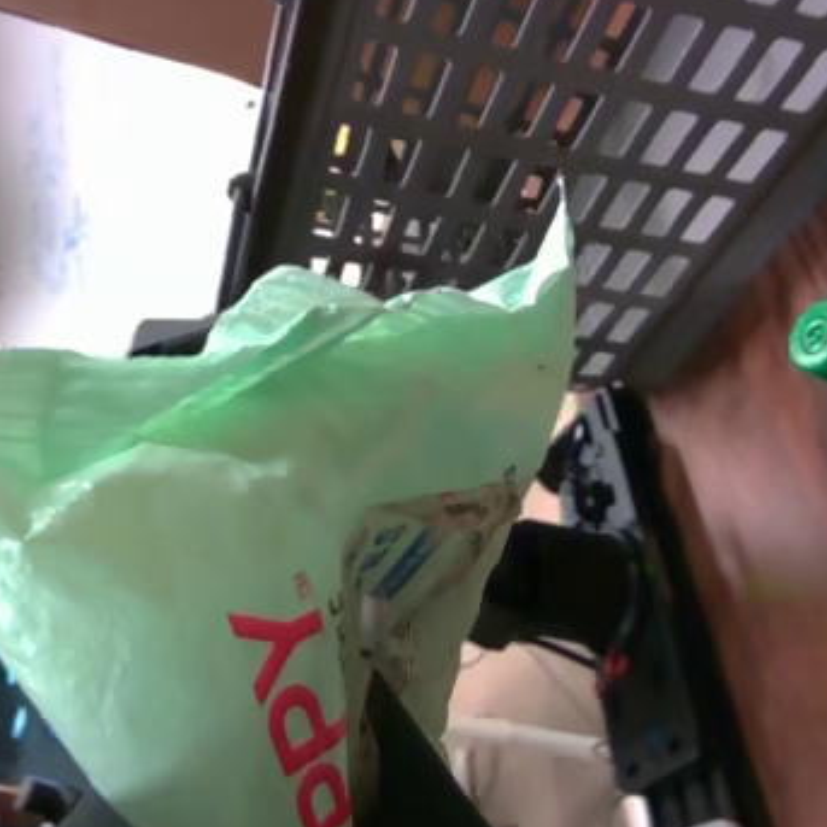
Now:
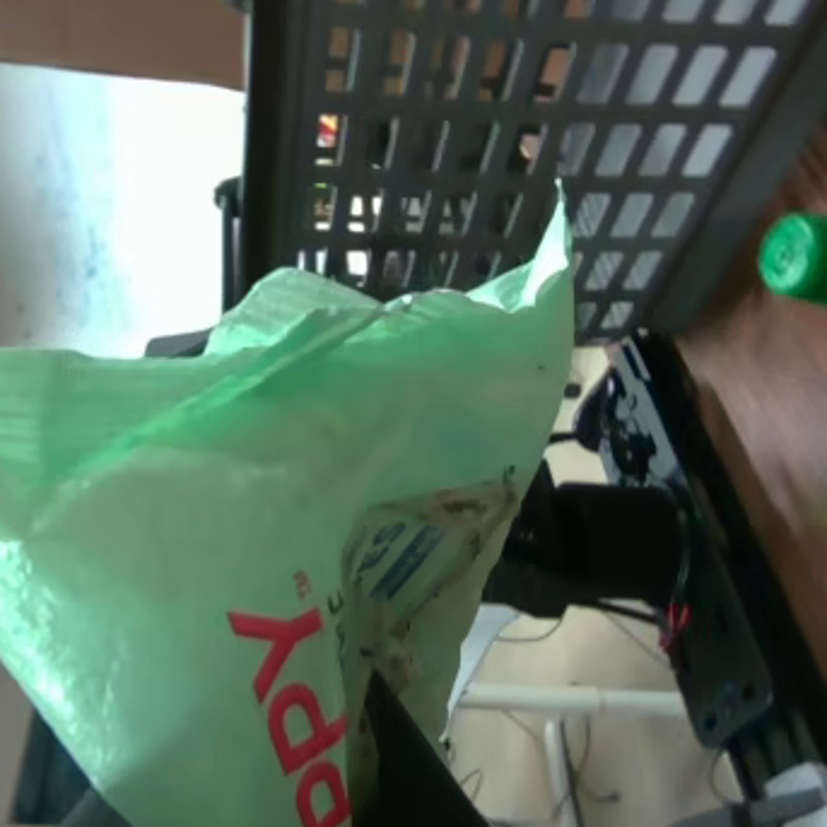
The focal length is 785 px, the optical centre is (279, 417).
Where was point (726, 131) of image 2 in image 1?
[729, 204]
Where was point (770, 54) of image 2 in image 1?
[780, 138]
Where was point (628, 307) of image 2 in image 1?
[608, 358]
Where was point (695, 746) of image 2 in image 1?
[606, 789]
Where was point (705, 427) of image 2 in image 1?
[663, 486]
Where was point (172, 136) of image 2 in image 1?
[173, 119]
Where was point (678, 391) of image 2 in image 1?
[643, 447]
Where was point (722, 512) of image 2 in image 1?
[670, 569]
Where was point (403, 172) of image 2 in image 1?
[417, 193]
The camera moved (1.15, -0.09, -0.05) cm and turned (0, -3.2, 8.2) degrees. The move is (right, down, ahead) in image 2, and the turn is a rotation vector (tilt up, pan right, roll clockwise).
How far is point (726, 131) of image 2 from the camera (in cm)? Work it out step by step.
In image 1: (729, 204)
Lens distortion: small
With the camera's turn undone = (729, 204) rotated by (0, 3.2, -8.2) degrees = (752, 130)
Disparity in x = 752 - 726 = 26 px
Pixels from centre = 752 - 279 = 473 px
Depth = (focal length * move right - pixels from centre * move ahead) / disparity = (785 * 1.15 - 473 * (-0.05)) / 26 = (902.75 - (-23.65)) / 26 = 926.4 / 26 = 35.6 cm
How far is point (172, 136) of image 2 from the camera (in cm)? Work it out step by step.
In image 1: (173, 119)
Lens distortion: small
With the camera's turn undone = (173, 119) rotated by (0, 3.2, -8.2) degrees = (176, 136)
Disparity in x = 176 - 172 = 4 px, too small to triangulate
Estimated depth: about 229.1 cm
